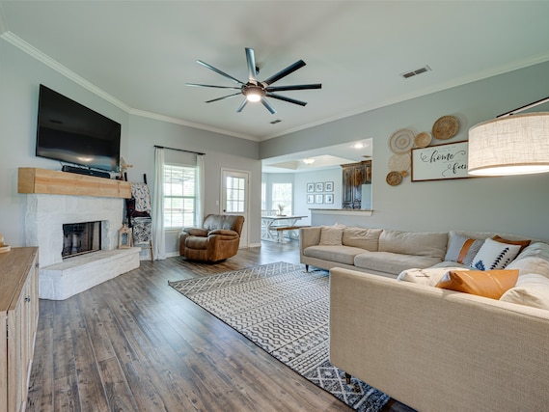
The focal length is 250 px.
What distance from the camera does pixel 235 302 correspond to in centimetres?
298

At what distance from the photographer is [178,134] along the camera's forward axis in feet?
17.8

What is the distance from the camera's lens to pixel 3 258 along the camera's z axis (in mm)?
1785

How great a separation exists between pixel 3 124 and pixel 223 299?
3.22m

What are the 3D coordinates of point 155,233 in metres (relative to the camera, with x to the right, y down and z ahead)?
(-2.45, 0.57, 5.07)

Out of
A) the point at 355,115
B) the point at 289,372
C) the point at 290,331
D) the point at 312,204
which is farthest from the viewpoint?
the point at 312,204

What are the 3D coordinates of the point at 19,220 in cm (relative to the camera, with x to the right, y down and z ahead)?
(-307, 17, 288)

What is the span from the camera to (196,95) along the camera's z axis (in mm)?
4114

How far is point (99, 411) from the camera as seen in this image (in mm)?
1363

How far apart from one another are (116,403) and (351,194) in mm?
7875

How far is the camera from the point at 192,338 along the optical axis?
2171 millimetres

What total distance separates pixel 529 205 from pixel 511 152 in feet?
8.87

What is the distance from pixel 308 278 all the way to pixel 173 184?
3459 millimetres

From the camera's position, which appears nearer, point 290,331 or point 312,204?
point 290,331

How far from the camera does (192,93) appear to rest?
4038 mm

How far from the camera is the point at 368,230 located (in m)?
4.34

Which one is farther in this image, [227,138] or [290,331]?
[227,138]

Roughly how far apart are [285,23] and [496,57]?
2.62 metres

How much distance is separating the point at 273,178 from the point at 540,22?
9.01 m

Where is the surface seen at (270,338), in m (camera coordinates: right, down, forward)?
(-0.04, 1.16, 2.22)

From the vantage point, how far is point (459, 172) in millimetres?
3720

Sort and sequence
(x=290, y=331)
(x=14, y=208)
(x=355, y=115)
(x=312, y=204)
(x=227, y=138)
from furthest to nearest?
1. (x=312, y=204)
2. (x=227, y=138)
3. (x=355, y=115)
4. (x=14, y=208)
5. (x=290, y=331)

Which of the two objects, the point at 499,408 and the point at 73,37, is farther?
the point at 73,37
